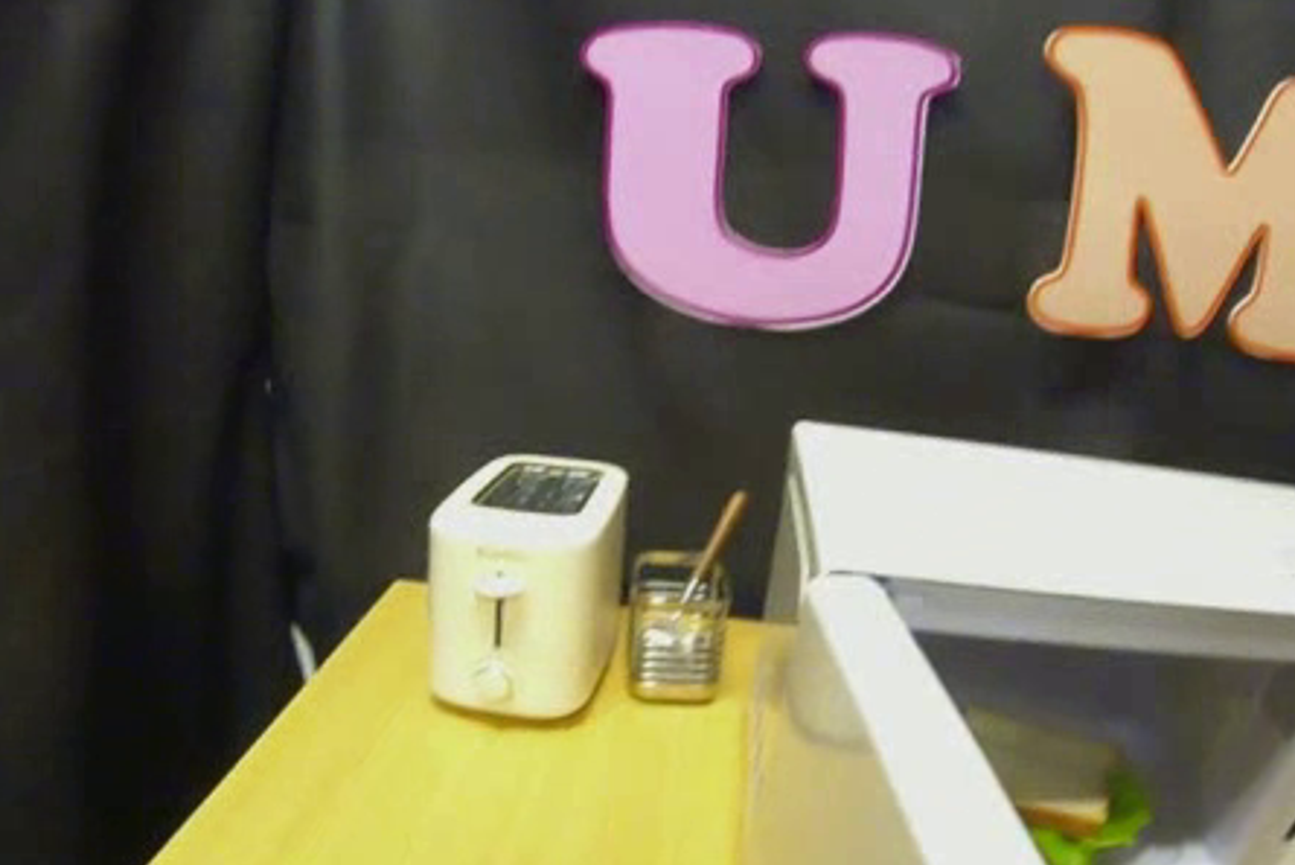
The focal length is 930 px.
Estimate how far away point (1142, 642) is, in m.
0.343
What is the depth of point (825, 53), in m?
0.641
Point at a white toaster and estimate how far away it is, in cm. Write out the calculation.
Pixel: (531, 522)
Endpoints: (429, 580), (617, 592)
Apparent size = sqrt((617 - 429)**2 + (592 - 580)**2) = 188 px
Actual size ~ 12.8 cm
Depth = focal length * actual size / apparent size = 930 * 12.8 / 188 = 63.3 cm
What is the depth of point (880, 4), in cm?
61.4
